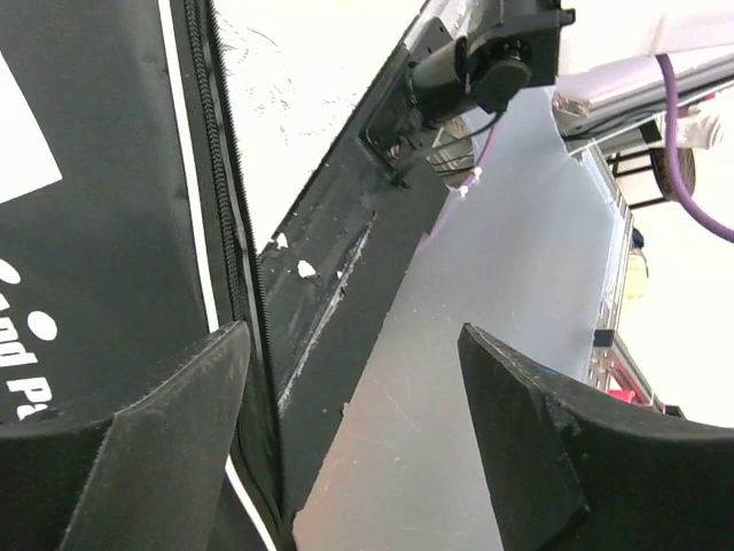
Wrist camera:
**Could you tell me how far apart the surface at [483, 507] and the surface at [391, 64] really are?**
Approximately 44.1 centimeters.

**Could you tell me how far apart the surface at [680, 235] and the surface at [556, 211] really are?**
Approximately 200.7 centimeters.

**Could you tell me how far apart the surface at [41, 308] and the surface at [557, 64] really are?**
Approximately 37.5 centimeters.

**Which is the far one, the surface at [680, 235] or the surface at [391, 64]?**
The surface at [680, 235] is more distant.

